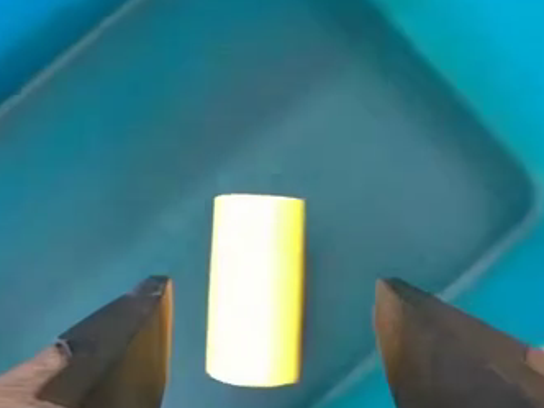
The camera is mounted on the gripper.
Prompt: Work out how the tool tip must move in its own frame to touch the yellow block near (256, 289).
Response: 0.003 m to the left, then 0.034 m down, then 0.069 m forward

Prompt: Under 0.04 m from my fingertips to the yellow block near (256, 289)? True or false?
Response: false

